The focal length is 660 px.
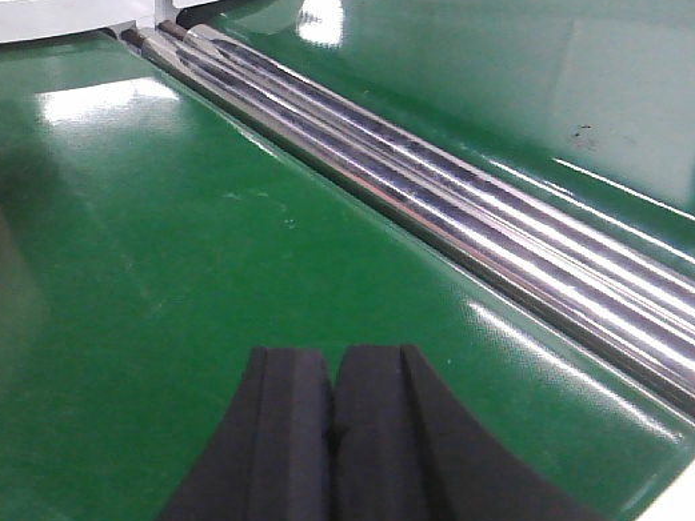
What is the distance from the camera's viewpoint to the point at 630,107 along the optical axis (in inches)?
19.43

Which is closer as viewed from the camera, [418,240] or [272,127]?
[418,240]

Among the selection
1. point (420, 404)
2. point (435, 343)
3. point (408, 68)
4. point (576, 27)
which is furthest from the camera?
point (576, 27)

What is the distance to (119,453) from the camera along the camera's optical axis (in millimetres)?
246

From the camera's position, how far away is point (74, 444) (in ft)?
0.811

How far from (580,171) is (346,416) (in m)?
0.364

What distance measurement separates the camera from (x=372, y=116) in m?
0.451

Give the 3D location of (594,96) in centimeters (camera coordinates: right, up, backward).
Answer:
(18.7, 12.5, -50.3)

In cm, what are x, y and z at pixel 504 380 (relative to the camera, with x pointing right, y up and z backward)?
(6.6, -5.0, -28.3)

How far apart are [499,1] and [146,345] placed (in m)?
0.527

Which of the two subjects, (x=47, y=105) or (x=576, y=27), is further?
(x=576, y=27)

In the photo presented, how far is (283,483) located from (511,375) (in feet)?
0.711

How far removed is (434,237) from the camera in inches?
14.12

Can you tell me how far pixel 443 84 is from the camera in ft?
1.647

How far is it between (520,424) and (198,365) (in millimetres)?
132

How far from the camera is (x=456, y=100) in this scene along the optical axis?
483 millimetres

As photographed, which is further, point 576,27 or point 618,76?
point 576,27

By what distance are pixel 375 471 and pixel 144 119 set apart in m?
0.382

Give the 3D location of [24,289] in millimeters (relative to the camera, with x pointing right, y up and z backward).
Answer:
(-147, -13, -302)

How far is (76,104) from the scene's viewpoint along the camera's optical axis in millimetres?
433

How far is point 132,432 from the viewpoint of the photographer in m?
0.252

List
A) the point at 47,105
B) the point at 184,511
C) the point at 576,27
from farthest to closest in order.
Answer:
the point at 576,27 > the point at 47,105 > the point at 184,511

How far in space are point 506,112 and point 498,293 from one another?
0.193m
